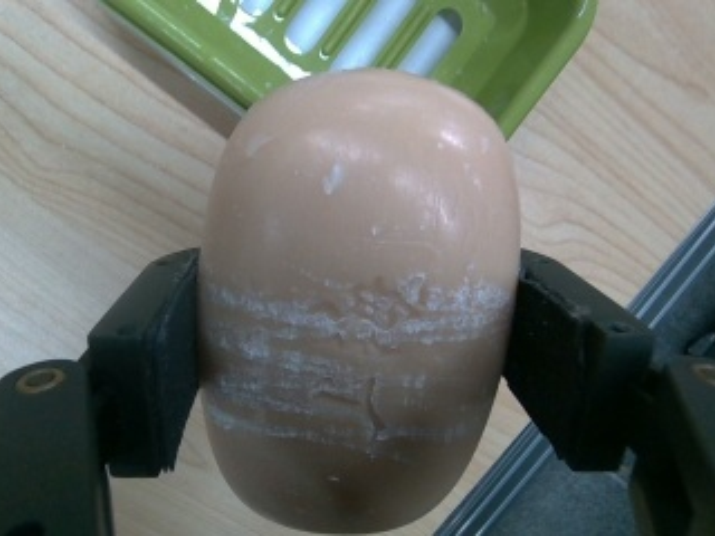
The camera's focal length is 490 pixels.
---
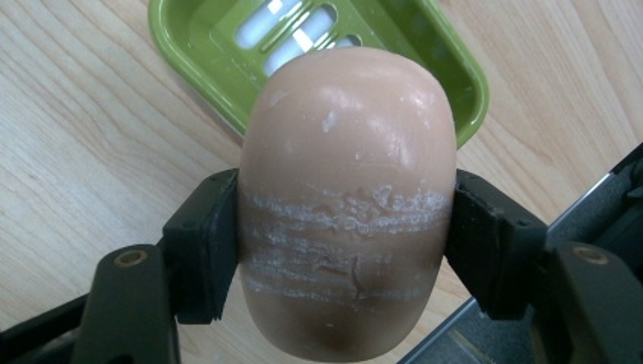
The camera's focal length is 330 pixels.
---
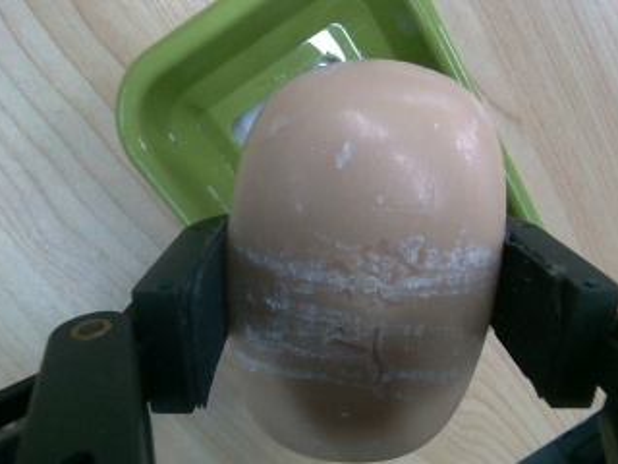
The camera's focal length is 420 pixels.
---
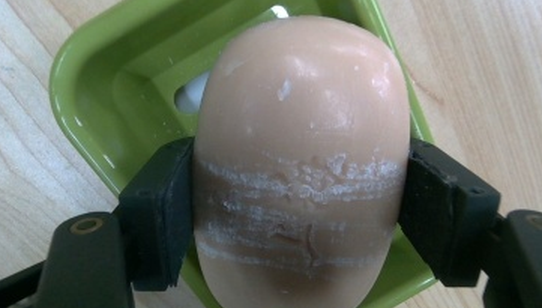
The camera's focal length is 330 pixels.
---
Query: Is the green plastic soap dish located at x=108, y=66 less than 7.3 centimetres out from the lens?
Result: no
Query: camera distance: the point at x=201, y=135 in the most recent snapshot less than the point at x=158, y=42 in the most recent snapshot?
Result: yes
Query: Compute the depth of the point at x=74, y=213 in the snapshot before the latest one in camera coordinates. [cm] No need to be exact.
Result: 15 centimetres
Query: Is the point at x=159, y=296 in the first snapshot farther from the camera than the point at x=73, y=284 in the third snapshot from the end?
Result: no
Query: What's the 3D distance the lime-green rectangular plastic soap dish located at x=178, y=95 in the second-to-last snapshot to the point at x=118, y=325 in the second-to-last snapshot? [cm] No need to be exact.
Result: 8 centimetres
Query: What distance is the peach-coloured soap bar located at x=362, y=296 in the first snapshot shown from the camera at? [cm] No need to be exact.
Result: 7 centimetres
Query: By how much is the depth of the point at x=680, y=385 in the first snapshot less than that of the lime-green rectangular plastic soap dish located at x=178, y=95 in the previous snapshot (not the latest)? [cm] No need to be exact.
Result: 6 centimetres
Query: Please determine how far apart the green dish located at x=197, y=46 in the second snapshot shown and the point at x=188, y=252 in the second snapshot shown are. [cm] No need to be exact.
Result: 10 centimetres
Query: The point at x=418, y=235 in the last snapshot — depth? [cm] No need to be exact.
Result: 8 centimetres
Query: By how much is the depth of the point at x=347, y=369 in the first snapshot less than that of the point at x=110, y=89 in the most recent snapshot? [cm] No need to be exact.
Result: 3 centimetres
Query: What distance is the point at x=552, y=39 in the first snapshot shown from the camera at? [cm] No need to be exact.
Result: 14 centimetres
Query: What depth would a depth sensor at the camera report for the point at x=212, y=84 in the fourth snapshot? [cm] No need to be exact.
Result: 7 centimetres
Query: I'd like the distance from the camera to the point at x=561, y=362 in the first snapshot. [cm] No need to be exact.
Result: 8 centimetres
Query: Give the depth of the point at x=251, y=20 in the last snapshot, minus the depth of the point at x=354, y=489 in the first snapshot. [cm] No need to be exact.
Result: 3 centimetres
